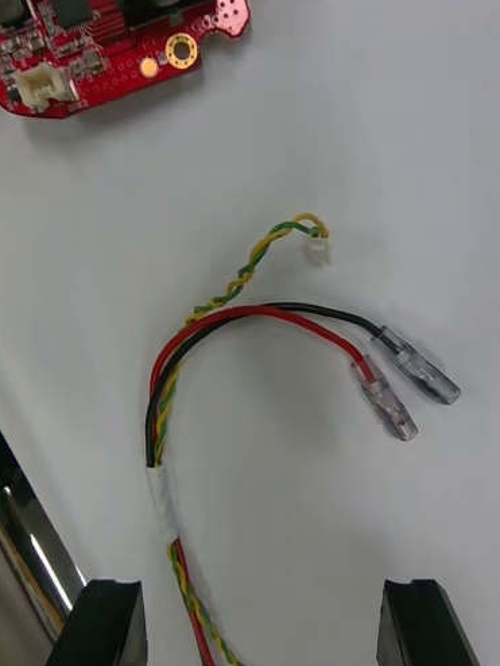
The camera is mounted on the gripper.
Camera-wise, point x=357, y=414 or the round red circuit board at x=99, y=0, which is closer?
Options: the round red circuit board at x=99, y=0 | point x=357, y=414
the round red circuit board at x=99, y=0
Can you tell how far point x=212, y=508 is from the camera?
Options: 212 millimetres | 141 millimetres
141 millimetres
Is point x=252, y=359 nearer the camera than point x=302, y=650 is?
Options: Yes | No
Yes
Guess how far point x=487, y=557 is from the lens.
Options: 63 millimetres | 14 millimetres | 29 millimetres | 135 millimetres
135 millimetres
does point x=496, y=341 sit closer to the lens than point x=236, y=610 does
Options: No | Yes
Yes
